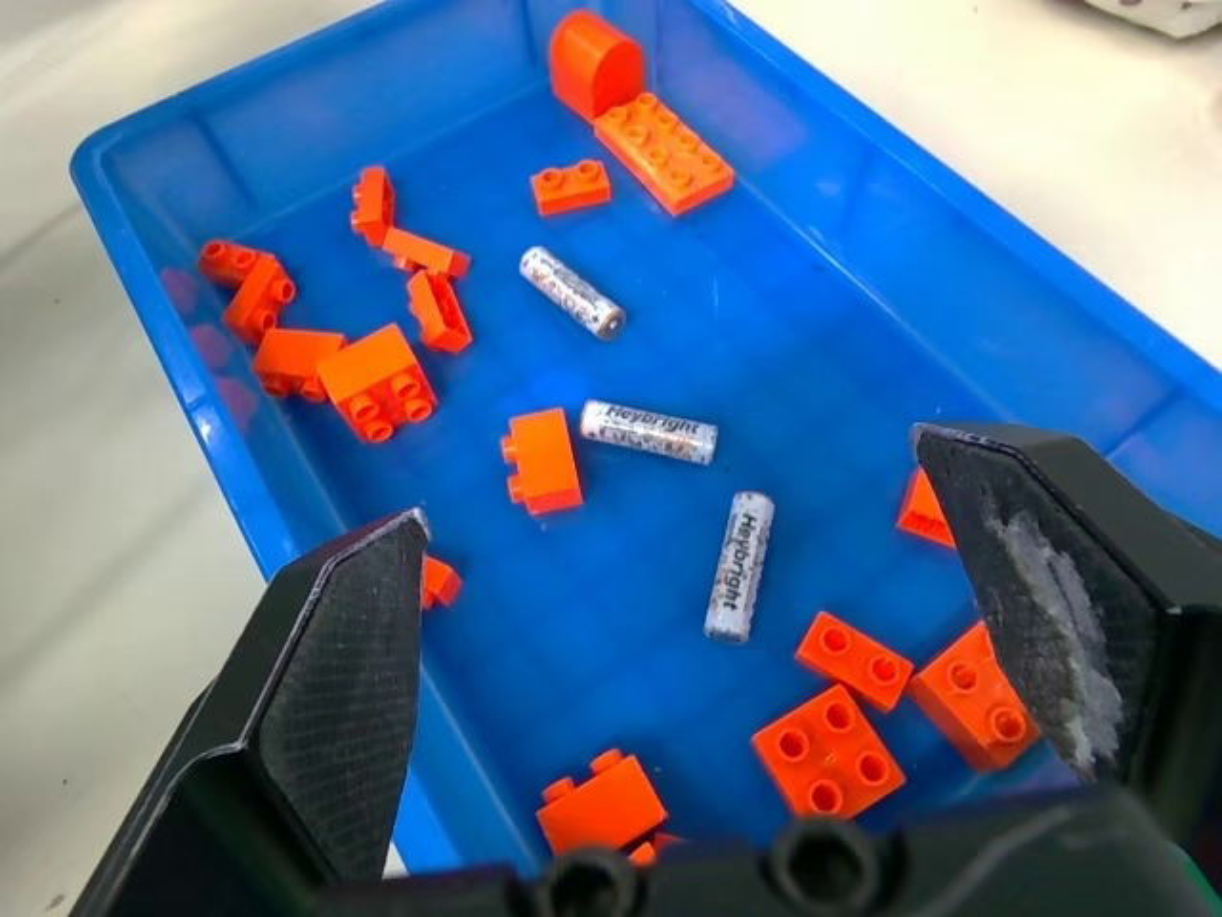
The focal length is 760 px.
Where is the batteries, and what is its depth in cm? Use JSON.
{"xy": [737, 566], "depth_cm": 21.8}
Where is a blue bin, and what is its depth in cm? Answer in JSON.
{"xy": [172, 132], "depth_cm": 26.6}
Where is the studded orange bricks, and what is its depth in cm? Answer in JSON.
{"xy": [373, 383], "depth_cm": 23.9}
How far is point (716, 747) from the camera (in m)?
0.206
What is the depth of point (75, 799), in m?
0.213
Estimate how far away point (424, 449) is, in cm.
24.9
